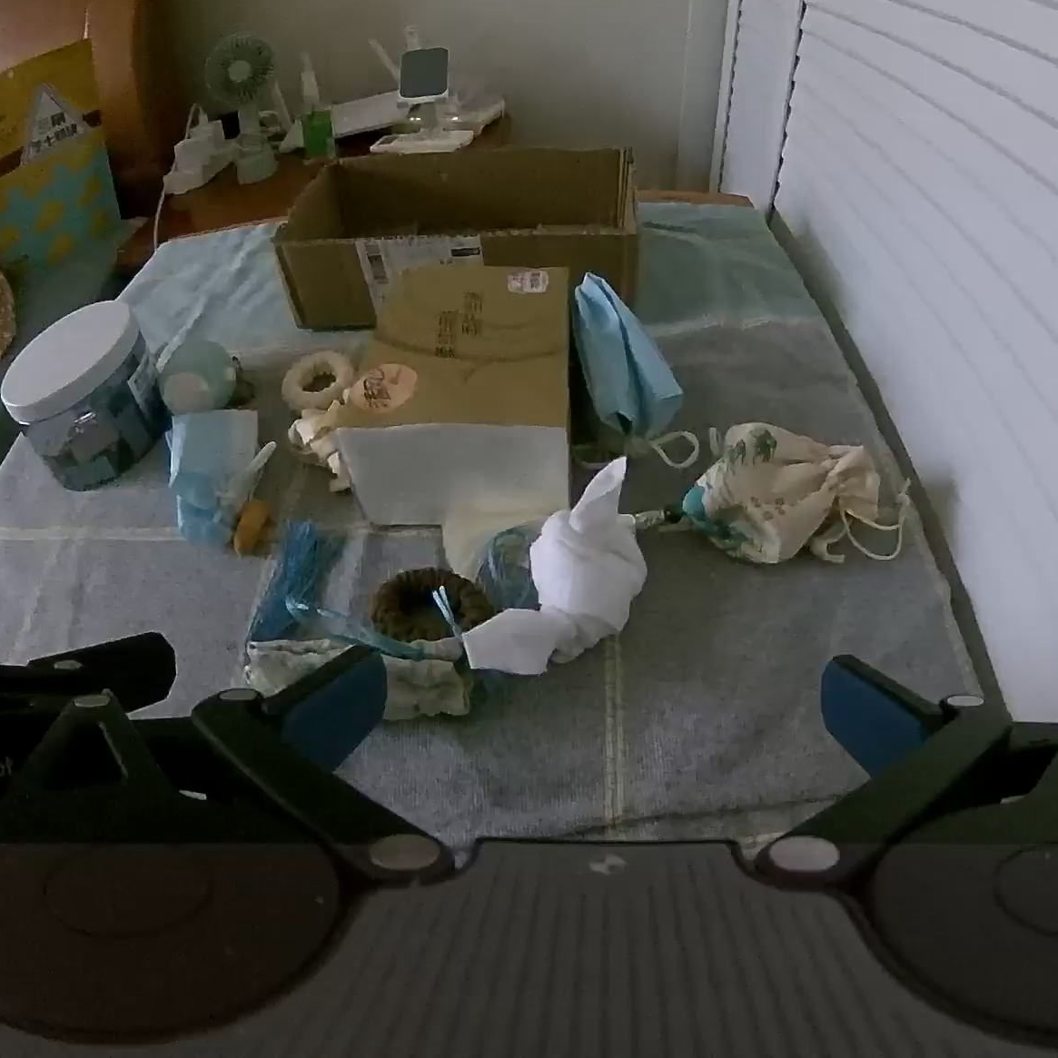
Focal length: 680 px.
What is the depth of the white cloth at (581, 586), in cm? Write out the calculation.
Physical size ≈ 4.5 cm
Edges: (530, 549), (626, 619)
Size in pixels = sqrt((626 - 530)^2 + (619 - 549)^2) = 119 px
Distance from the camera = focal length * physical size / size in pixels = 680 * 4.5 / 119 = 25.7 cm
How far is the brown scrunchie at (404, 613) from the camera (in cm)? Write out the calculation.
Physical size ≈ 4.5 cm
Edges: (371, 618), (481, 590)
Size in pixels = sqrt((481 - 371)^2 + (618 - 590)^2) = 114 px
Distance from the camera = focal length * physical size / size in pixels = 680 * 4.5 / 114 = 26.8 cm
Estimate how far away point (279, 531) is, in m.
0.300
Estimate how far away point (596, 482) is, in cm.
25.8
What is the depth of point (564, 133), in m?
0.991
